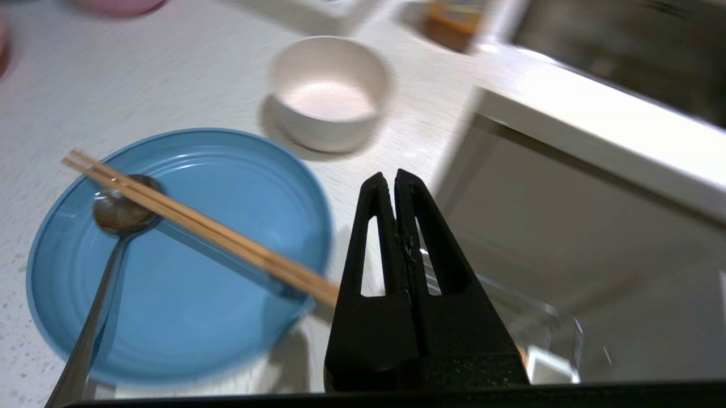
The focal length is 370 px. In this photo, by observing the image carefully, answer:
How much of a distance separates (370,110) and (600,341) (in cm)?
53.0

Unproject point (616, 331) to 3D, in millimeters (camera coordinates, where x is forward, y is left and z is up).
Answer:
(559, -397, -188)

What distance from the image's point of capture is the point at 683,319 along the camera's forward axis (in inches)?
17.45

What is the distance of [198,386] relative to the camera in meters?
0.237

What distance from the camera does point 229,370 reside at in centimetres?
22.9

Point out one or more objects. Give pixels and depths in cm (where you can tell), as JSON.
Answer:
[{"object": "metal spoon", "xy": [119, 212], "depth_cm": 27.3}, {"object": "light-blue plate", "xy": [227, 187]}, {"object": "cream bowl", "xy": [329, 93]}]

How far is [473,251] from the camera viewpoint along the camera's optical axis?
2.443 feet

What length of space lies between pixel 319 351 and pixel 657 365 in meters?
0.484

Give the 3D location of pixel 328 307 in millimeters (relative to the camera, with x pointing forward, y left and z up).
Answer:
(269, 23, -72)

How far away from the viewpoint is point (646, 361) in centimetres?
48.5

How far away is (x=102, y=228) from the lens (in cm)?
26.9

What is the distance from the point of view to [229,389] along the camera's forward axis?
0.778 feet

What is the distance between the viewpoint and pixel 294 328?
0.260 m
